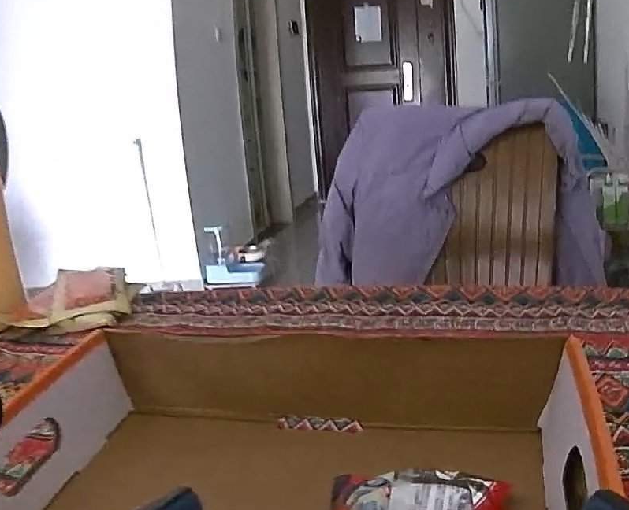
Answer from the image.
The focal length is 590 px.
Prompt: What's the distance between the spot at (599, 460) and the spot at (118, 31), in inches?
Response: 116.5 in

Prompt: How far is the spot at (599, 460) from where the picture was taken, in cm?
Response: 21.4 cm

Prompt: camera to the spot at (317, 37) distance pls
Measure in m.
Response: 4.586 m

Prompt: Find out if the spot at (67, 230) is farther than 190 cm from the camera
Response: Yes

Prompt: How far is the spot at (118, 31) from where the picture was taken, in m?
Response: 2.672 m

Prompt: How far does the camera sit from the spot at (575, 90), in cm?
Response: 268.9 cm

